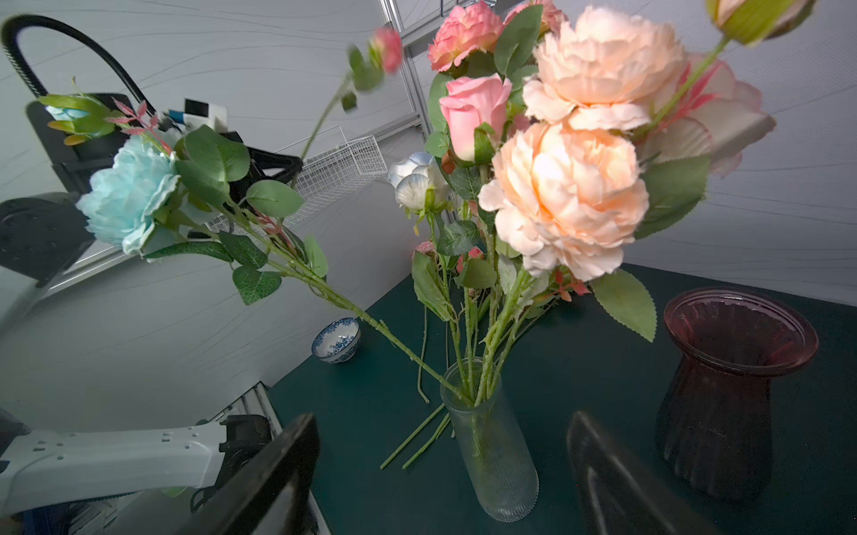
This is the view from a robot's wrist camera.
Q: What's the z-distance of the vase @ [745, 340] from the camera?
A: ~292 mm.
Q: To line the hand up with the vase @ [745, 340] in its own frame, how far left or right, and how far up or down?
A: 298 mm right; 106 mm down.
